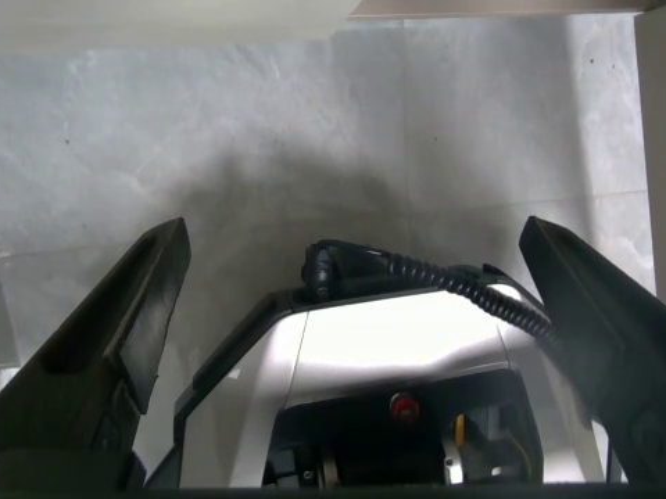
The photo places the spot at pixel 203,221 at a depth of 61cm.
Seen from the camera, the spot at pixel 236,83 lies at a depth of 57cm.
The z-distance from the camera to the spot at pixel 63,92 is 53cm.
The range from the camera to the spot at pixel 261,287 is 65cm.
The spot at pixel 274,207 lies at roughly 62cm from the camera.
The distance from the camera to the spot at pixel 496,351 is 46cm.
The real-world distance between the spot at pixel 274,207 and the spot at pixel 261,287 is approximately 12cm.
